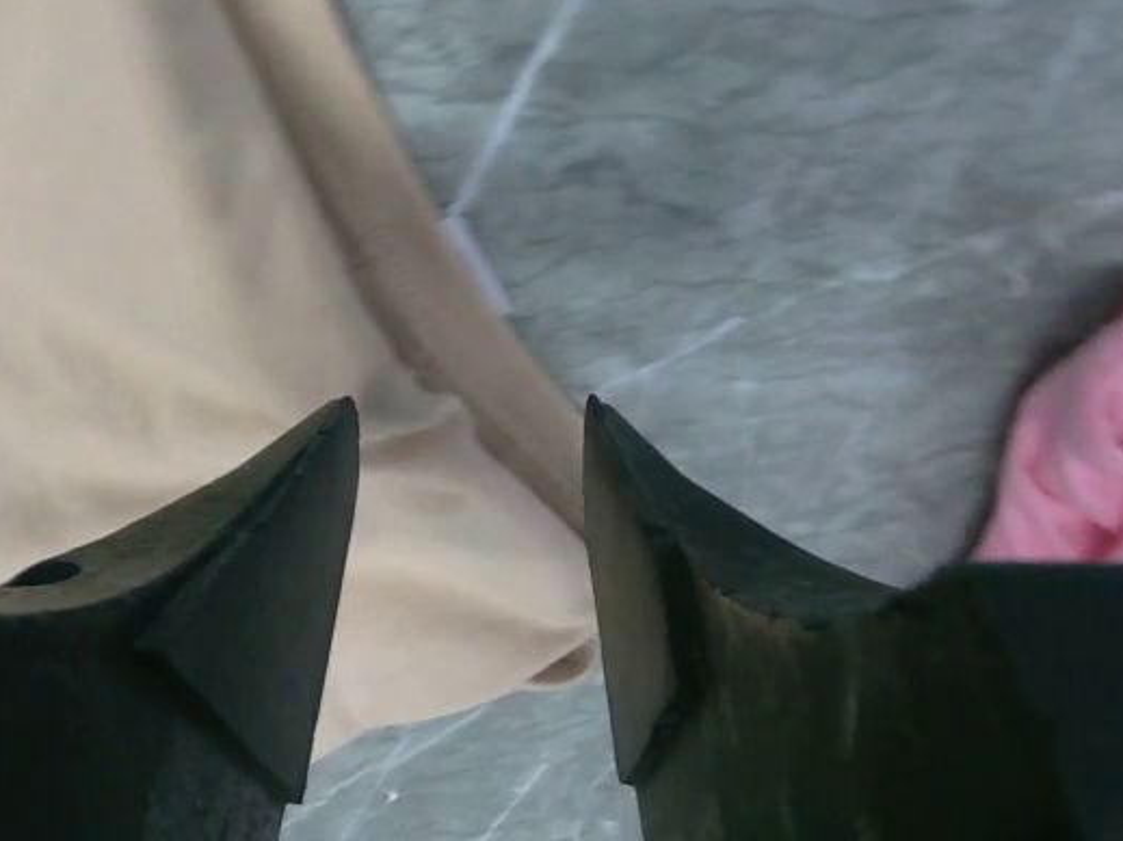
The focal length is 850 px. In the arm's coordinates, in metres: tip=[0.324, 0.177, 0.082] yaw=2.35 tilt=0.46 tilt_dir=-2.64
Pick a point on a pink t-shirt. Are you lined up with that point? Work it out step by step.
Pink t-shirt: pixel (1115, 431)
Going straight down, the gripper lands at: (441, 273)
Offset right in the picture ≈ 0.166 m
Offset up in the picture ≈ -0.036 m
Picture right, in the arm's axes = (cos(yaw), sin(yaw)) = (cos(2.35), sin(2.35)) = (-0.703, 0.711)
Picture up, in the arm's axes = (-sin(yaw), cos(yaw)) = (-0.711, -0.703)
Move = offset right × picture right + offset up × picture up = 0.166 × (-0.703, 0.711) + (-0.036) × (-0.711, -0.703) = (-0.091, 0.143) m
New position = tip + move = (0.324, 0.177) + (-0.091, 0.143) = (0.233, 0.320) m
Length of the move = √((-0.091)² + 0.143²) = 0.169 m
Lined up (within 0.02 m)? 0.169 ≥ 0.02, so no
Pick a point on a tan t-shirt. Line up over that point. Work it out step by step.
Tan t-shirt: pixel (50, 279)
Going straight down, the gripper lands at: (441, 273)
Offset right in the picture ≈ -0.093 m
Offset up in the picture ≈ 0.004 m
Picture right, in the arm's axes = (cos(yaw), sin(yaw)) = (cos(2.35), sin(2.35)) = (-0.703, 0.711)
Picture up, in the arm's axes = (-sin(yaw), cos(yaw)) = (-0.711, -0.703)
Move = offset right × picture right + offset up × picture up = -0.093 × (-0.703, 0.711) + 0.004 × (-0.711, -0.703) = (0.063, -0.069) m
New position = tip + move = (0.324, 0.177) + (0.063, -0.069) = (0.387, 0.108) m
Length of the move = √(0.063² + (-0.069)²) = 0.093 m
Lined up already (within 0.02 m)? 0.093 ≥ 0.02, so no
